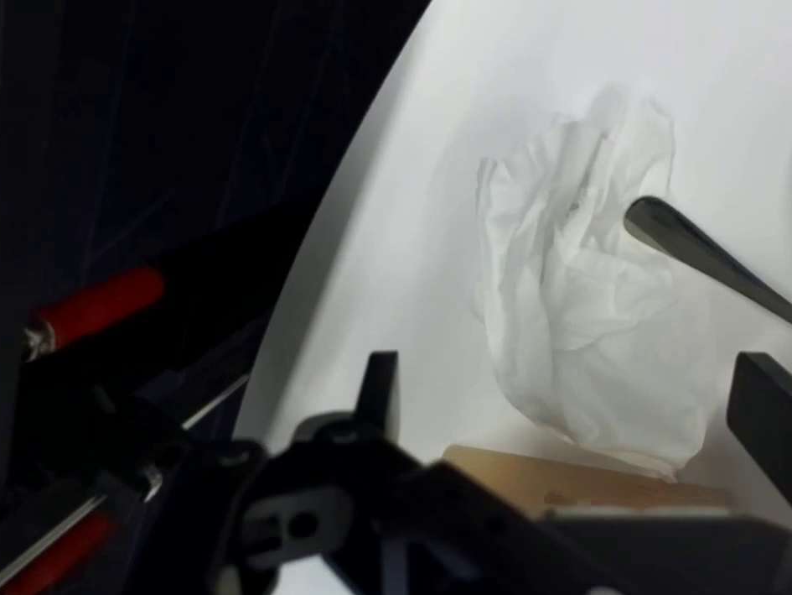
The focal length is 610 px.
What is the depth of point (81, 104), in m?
1.224
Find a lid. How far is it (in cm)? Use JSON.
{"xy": [507, 475], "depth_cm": 30.4}
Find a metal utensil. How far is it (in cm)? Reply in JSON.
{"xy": [732, 268], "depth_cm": 25.0}
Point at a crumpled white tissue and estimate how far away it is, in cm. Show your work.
Pixel: (595, 293)
Edge pixels: (477, 309), (674, 275)
Apparent size = √((674 − 477)² + (309 − 275)²) = 200 px
Physical size ≈ 8.2 cm
Depth = focal length × physical size / apparent size = 610 × 8.2 / 200 = 25.0 cm
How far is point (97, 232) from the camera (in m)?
1.318
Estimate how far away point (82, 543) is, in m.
0.428
